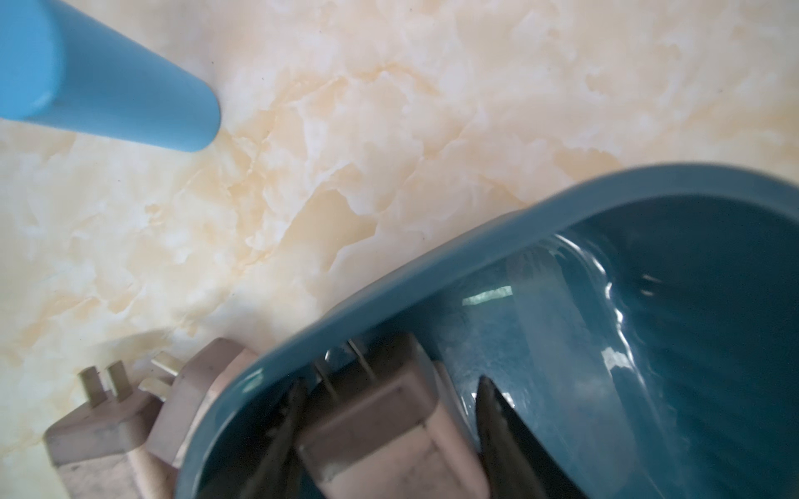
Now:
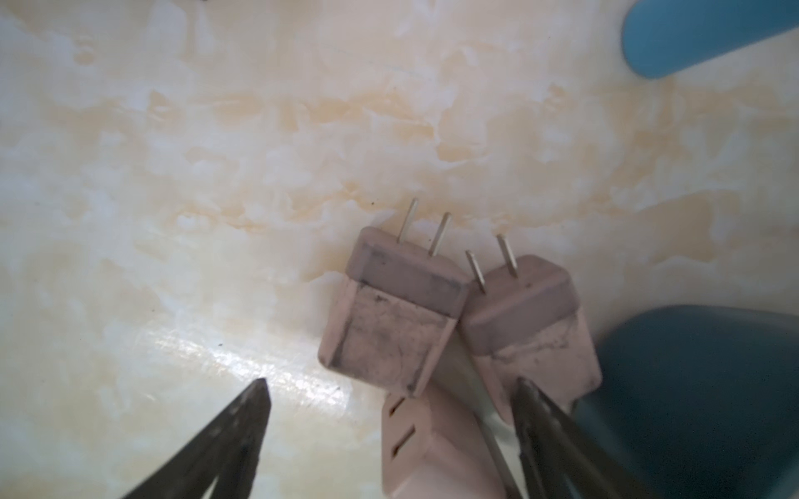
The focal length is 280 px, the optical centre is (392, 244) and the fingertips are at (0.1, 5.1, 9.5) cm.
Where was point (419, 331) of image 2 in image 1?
[116, 472]
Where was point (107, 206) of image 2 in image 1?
out of view
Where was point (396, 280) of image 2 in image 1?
[74, 450]
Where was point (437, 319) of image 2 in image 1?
[119, 458]
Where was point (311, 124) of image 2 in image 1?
[27, 351]
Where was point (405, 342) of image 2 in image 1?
[114, 485]
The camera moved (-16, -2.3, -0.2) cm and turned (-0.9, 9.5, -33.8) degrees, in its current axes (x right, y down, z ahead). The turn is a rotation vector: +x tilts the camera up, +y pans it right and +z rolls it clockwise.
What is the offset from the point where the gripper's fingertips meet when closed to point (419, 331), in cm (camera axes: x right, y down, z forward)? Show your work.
Same point in image 1: (116, 472)
Lens distortion: small
Without the rotation = (116, 472) rotated by (0.9, -9.5, 33.8) degrees = (-100, 269)
Disparity in x = -100 − 419 = -519 px
Pixels from centre = -100 − 392 = -492 px
Depth = (focal length × move right − pixels from centre × move ahead) / disparity = (280 × (-16) − (-492) × (-0.2)) / (-519) = (-4480 − 98.4) / (-519) = -4578.4 / (-519) = 8.8 cm
Right of the camera = (x − centre x) × depth / focal length = (419 − 392) × 8.8 / 280 = 0.8 cm
Down from the camera = (y − centre y) × depth / focal length = (331 − 244) × 8.8 / 280 = 2.7 cm
Offset = (right, down, depth) − fingertips = (0.8, 2.7, 8.8) − (0.1, 5.1, 9.5) = (0.7, -2.4, -0.7) cm
Between the fingers? no
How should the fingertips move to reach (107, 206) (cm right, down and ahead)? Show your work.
Same point in image 1: out of view, so can't triangulate
Depth by eye ≈ 10.6 cm
Right of the camera ≈ -10.9 cm
Down from the camera ≈ -1.3 cm
Offset = (right, down, depth) − fingertips = (-10.9, -1.3, 10.6) − (0.1, 5.1, 9.5) = (-11.0, -6.4, 1.1) cm
Between the fingers? no
